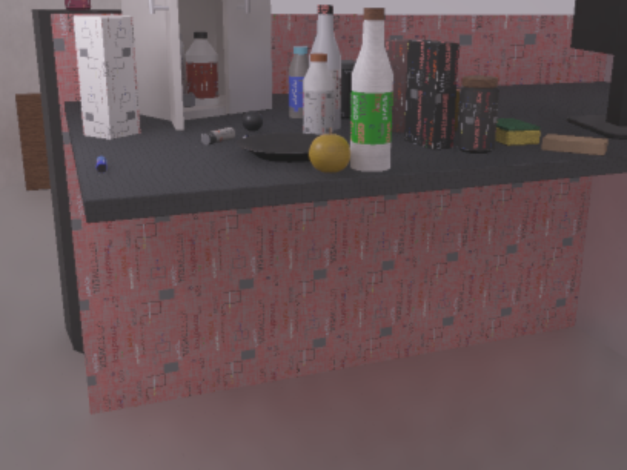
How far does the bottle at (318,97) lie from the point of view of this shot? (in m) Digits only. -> 1.24
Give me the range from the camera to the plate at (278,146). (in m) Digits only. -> 1.20
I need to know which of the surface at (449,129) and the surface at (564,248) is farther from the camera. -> surface at (564,248)
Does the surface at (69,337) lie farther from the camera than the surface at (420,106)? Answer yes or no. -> yes
